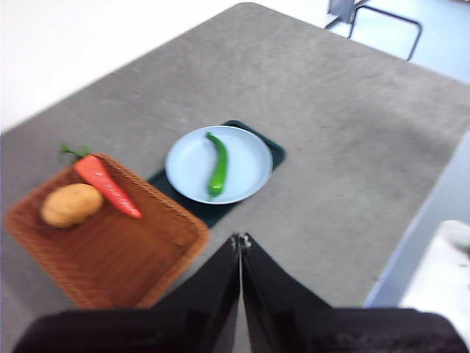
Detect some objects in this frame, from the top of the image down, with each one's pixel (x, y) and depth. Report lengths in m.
1. light blue plate: [190, 162]; 0.674 m
2. red chili pepper: [89, 168]; 0.574 m
3. green chili pepper: [216, 184]; 0.616 m
4. brown potato: [69, 205]; 0.538 m
5. dark green tray: [210, 214]; 0.596 m
6. brown tray: [113, 259]; 0.533 m

